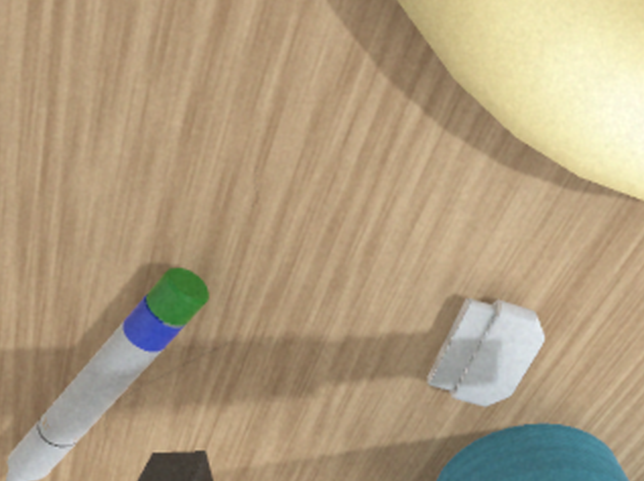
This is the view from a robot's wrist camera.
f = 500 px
<question>How far left or right should I steer the arm to line up with the plug?</question>
<answer>right: 17 millimetres</answer>
<question>Would the plug remain out ahead of the end effector after it moves 60 millimetres forward?
1. Yes 2. No</question>
<answer>2. No</answer>
<question>how much left or right till im lined up with the marker
1. left: 94 millimetres 2. right: 94 millimetres</question>
<answer>1. left: 94 millimetres</answer>
<question>What lateral offset separates pixel x=17, y=171 from the gripper's fingertips?
1. right: 109 millimetres 2. left: 109 millimetres</question>
<answer>2. left: 109 millimetres</answer>
<question>Estimate how much forward motion is left before the fingertips come level with the marker.
1. 26 millimetres 2. 39 millimetres</question>
<answer>2. 39 millimetres</answer>
